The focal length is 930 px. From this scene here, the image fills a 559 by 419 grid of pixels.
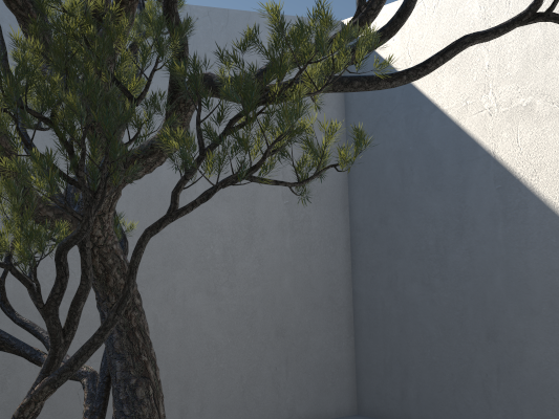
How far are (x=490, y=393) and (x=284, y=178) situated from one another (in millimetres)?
1908

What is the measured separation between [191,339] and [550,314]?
6.97 feet

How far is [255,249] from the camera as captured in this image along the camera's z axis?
608 cm

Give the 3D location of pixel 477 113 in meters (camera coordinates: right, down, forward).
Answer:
(1.16, -0.56, 5.59)

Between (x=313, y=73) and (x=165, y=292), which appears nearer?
(x=313, y=73)

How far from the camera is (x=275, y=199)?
6.19 m

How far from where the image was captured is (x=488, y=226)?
218 inches

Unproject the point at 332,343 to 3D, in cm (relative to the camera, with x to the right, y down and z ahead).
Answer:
(37, 92, 641)

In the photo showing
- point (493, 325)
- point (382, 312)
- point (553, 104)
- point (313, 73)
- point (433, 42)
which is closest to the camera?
point (313, 73)

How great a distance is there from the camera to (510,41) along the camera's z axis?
539 cm

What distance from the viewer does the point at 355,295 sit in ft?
21.3

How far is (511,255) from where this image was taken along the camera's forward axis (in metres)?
5.39

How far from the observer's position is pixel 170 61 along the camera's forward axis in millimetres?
1748

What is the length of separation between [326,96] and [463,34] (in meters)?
1.14

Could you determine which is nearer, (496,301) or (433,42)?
(496,301)

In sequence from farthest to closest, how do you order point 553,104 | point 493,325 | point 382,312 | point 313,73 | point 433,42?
point 382,312 → point 433,42 → point 493,325 → point 553,104 → point 313,73

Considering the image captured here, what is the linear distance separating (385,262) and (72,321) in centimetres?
455

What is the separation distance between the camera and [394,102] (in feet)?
20.2

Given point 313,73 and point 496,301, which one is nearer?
point 313,73

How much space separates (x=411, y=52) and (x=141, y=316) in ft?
13.2

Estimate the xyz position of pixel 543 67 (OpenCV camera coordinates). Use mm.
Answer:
(1424, -764, 5204)

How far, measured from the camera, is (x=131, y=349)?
2.36m

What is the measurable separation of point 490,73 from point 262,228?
171 centimetres
